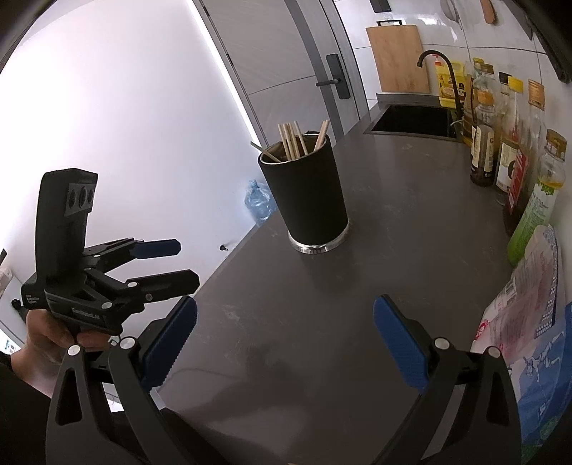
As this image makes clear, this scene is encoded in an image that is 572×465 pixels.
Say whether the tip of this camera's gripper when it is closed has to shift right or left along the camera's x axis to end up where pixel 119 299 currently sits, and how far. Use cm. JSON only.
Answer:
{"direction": "left", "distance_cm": 10.1}

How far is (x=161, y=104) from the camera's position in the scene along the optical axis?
1037 mm

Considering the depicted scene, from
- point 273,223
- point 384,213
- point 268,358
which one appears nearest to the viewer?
point 268,358

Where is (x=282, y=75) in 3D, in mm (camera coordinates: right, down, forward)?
(-9, -1036, 1125)

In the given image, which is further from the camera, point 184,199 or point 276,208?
point 276,208

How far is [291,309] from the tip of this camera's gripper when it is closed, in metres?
0.18

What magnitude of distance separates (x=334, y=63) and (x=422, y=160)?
87.7 centimetres

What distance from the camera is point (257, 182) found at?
5.480ft

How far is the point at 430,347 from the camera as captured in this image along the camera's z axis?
6.4 cm

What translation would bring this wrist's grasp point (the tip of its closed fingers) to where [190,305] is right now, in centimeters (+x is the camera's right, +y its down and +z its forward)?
(-5.0, -0.1, -2.6)

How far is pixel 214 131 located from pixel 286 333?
59.43 inches

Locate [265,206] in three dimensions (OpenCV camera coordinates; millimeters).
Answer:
(-135, -237, 1648)

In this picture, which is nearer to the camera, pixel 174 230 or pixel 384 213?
pixel 384 213

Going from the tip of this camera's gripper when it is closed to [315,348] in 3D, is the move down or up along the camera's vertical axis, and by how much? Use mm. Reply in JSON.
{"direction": "down", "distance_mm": 102}

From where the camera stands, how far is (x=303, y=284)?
326 mm

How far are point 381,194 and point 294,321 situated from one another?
11.85 inches

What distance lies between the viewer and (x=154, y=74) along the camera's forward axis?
91.5cm

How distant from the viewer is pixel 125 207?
41.75 inches

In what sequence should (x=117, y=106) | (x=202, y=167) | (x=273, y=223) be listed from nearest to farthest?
(x=273, y=223) < (x=117, y=106) < (x=202, y=167)

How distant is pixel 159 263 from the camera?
130.1 cm

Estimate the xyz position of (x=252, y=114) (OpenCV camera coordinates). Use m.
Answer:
(-0.240, -0.950, 1.495)

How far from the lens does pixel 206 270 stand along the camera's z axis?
1.63 metres

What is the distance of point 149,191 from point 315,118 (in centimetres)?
115.4

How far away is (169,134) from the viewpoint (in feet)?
3.78

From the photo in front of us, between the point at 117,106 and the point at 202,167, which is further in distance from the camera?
the point at 202,167

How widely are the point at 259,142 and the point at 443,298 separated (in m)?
1.75

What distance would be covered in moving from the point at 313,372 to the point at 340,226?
8.89 inches
